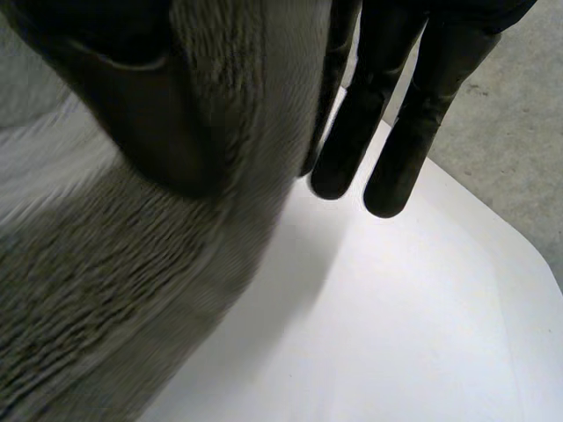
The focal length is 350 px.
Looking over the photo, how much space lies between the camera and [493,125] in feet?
1.545

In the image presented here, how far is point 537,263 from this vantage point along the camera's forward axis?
45.0 cm

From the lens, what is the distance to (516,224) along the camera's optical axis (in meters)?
0.509

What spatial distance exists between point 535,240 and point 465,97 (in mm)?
238

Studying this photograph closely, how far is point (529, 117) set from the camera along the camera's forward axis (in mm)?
451

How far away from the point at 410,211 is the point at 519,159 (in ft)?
0.839

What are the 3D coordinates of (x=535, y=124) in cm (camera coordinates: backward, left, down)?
(-45.1, -33.8, -11.0)

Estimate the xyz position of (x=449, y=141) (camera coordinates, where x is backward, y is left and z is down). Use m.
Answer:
(-0.500, -0.249, -0.097)

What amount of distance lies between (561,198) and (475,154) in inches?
5.00

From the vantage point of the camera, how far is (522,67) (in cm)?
43.3

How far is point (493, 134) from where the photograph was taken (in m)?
0.475

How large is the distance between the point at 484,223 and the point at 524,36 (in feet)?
0.769

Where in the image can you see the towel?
[133, 265]

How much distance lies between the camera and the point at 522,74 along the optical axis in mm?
435

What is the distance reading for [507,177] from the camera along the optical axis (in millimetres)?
489
